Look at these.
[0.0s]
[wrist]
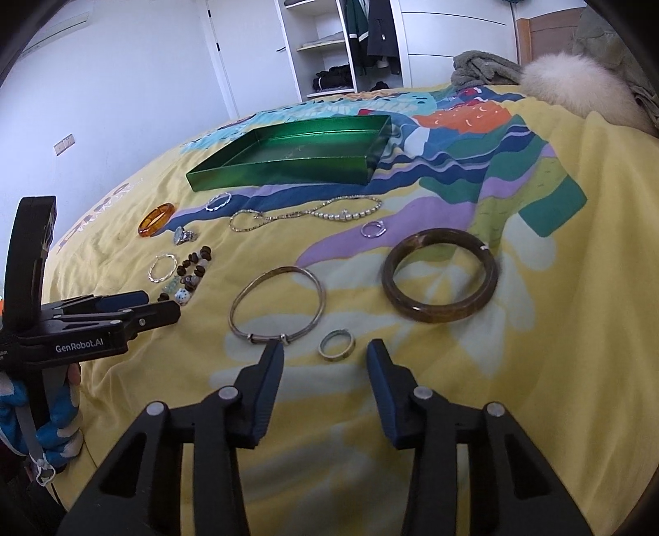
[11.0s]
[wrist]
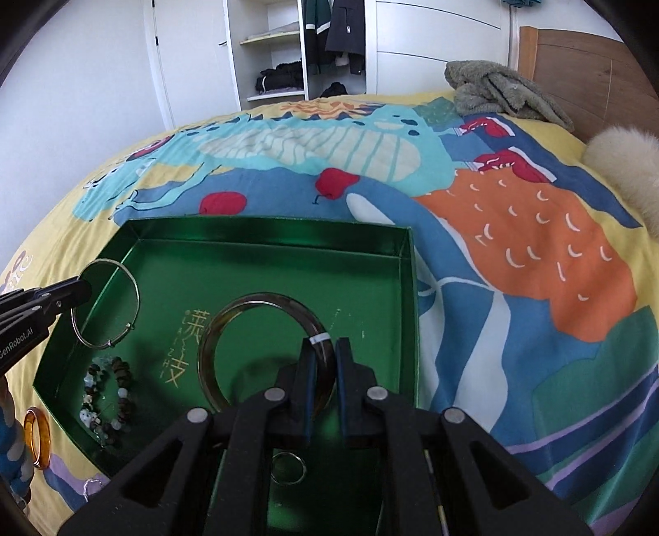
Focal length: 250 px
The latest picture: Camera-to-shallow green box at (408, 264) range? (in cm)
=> 16.7
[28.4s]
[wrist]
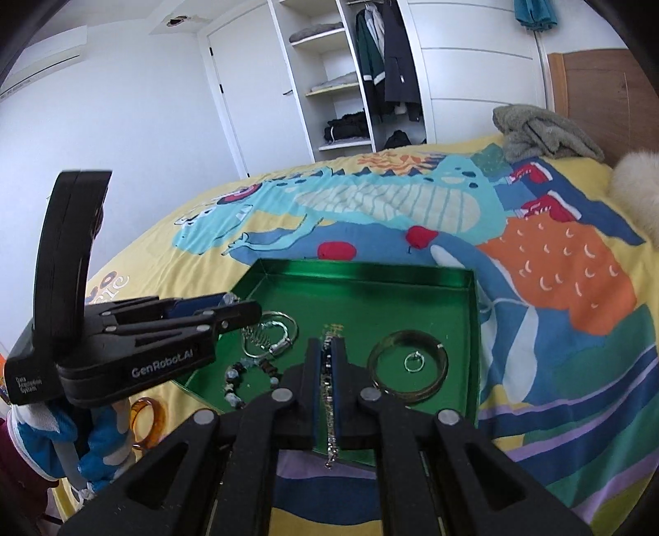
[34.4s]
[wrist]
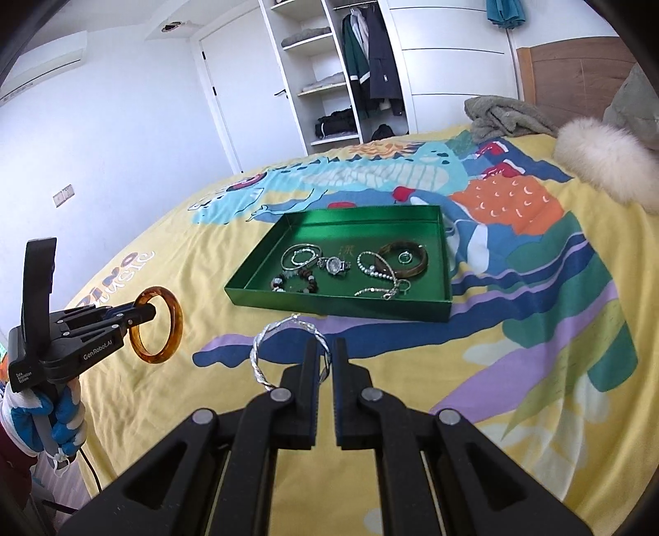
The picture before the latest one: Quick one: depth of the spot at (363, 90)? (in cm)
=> 113.6
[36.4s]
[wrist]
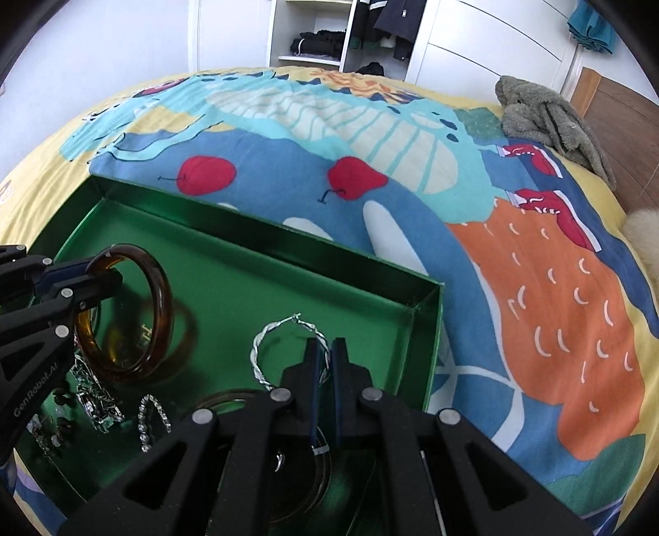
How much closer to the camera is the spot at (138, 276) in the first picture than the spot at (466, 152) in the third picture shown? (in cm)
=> 48.4
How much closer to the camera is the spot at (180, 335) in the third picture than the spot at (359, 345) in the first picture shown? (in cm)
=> 3.4
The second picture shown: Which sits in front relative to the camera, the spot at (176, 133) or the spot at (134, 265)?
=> spot at (134, 265)
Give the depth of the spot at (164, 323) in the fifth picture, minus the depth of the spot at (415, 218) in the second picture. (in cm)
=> -9.6
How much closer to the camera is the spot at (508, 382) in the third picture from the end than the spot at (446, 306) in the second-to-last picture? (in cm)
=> 7.6
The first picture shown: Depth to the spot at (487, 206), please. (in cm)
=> 17.0
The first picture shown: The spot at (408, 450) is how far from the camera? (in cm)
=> 8.4
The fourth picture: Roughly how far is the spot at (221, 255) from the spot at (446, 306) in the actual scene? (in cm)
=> 43.7
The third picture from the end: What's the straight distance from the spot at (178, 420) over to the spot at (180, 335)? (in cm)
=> 20.4
